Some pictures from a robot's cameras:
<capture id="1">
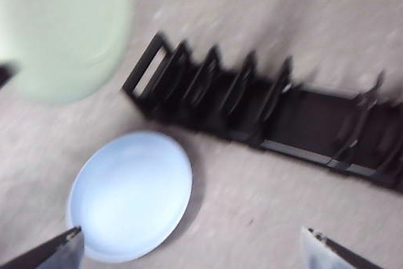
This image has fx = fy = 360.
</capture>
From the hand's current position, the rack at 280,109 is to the right.
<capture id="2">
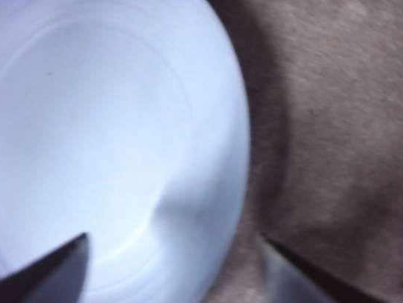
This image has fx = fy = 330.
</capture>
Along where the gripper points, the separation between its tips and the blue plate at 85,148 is 5.0 centimetres.
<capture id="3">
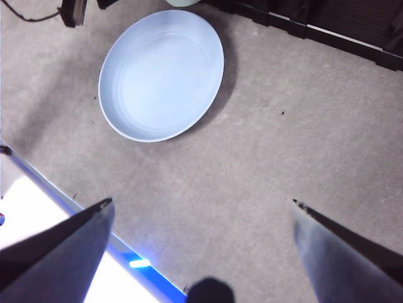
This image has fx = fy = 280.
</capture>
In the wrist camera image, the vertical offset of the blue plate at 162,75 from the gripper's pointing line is 2.3 centimetres up.
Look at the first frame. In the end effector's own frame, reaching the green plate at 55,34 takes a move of 13.0 centimetres left, 6.7 centimetres up and 23.1 centimetres forward.
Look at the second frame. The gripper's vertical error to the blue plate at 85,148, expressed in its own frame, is 2.4 centimetres up.
